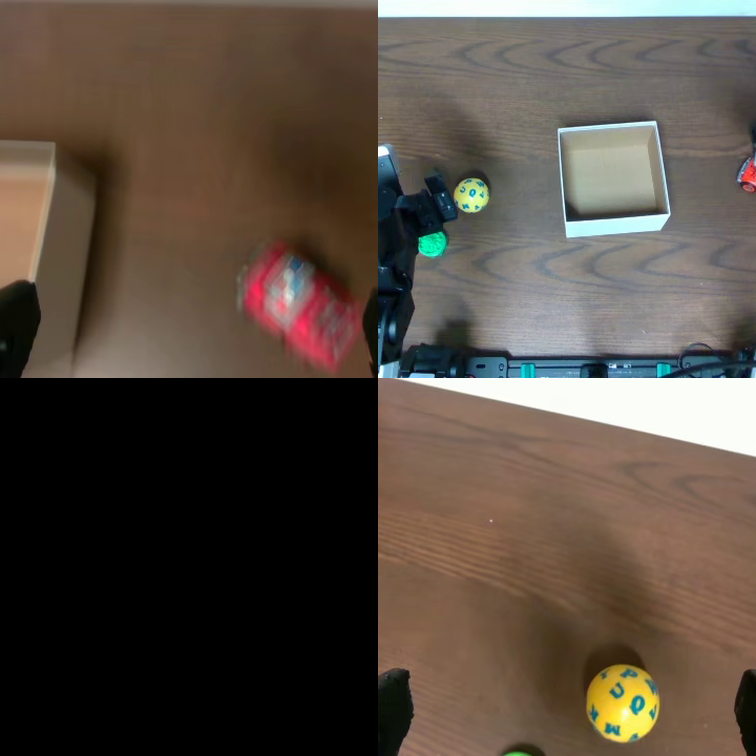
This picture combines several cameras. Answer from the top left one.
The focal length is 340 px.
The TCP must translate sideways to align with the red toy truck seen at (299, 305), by 8.4 centimeters right.
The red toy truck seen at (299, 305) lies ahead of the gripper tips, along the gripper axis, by 14.3 centimeters.
